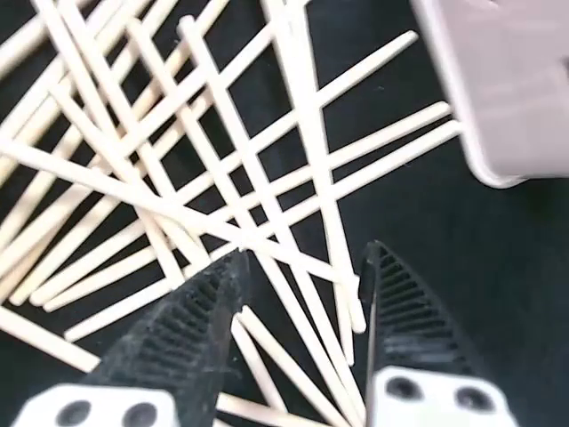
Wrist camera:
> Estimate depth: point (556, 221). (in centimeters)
21.7 centimeters
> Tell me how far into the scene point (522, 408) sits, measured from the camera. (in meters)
0.213 meters
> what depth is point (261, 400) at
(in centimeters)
17.3 centimeters
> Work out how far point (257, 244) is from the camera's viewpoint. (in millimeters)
160 millimeters
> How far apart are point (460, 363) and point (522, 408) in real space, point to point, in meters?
0.174 meters
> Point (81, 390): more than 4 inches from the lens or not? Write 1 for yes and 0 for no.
0
